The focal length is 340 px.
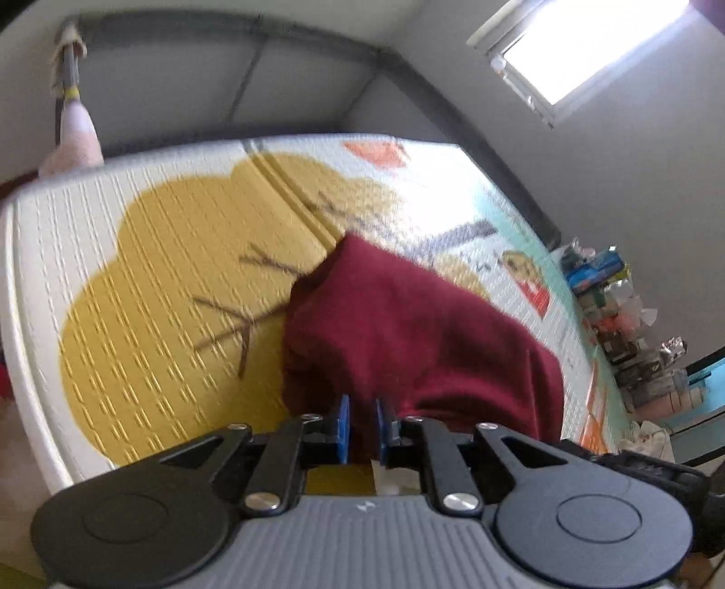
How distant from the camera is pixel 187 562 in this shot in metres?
0.038

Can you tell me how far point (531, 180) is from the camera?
1236mm

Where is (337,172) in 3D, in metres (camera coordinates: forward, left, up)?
(0.393, 0.032, 0.183)

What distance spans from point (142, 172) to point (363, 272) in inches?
9.31

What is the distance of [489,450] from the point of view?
0.079 m

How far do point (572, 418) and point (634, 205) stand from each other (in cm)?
114.3

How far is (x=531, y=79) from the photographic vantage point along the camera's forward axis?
1111 millimetres

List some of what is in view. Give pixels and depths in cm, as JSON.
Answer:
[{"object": "maroon garment", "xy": [408, 335], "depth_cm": 20.9}, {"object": "patterned play mat", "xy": [181, 281], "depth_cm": 21.8}]

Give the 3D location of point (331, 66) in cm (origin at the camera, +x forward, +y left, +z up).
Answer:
(121.2, 14.3, 114.4)

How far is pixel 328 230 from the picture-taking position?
1.076 feet

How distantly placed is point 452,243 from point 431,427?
380 millimetres

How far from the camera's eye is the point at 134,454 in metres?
0.146

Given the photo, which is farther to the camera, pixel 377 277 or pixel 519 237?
pixel 519 237

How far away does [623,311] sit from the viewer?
2.365ft

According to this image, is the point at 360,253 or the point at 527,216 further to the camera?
the point at 527,216

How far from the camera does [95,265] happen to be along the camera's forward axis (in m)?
0.184

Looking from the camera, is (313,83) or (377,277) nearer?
(377,277)

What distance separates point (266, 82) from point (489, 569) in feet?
5.019
